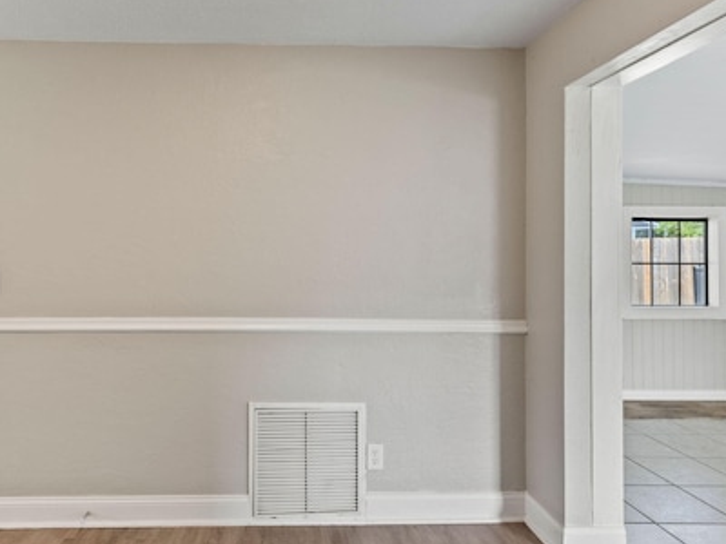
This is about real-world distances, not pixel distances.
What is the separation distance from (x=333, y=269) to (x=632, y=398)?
4.81 m

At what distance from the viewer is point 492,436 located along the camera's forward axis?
309cm

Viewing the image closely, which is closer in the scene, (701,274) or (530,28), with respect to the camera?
(530,28)

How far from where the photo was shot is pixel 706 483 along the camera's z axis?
3993 millimetres

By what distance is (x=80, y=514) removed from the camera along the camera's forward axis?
2747 millimetres

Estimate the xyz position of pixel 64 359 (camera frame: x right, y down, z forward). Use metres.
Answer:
(-1.46, 0.43, 2.73)

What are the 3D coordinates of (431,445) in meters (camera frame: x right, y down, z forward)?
(0.32, 0.86, 3.04)

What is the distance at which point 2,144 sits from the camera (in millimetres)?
2645

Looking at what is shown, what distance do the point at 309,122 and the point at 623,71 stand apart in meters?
1.37

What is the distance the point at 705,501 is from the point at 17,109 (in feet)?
14.0

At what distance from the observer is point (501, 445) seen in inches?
122

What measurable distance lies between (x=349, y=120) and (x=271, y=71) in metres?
0.46

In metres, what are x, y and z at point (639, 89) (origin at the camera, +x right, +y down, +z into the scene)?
(1.44, -0.97, 3.27)

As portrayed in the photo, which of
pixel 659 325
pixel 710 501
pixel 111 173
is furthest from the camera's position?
pixel 659 325

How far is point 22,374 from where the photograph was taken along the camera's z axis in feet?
8.85

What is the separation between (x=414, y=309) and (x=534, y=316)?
1.88ft

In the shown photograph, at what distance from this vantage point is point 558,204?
9.04 feet

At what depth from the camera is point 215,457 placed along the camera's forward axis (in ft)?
9.37

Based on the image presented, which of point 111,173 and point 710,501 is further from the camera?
point 710,501

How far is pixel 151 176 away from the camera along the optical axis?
9.09 feet

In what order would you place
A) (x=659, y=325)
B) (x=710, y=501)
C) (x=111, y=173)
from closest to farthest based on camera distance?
(x=111, y=173)
(x=710, y=501)
(x=659, y=325)

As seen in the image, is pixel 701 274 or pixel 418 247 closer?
pixel 418 247

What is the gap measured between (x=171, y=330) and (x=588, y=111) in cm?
217
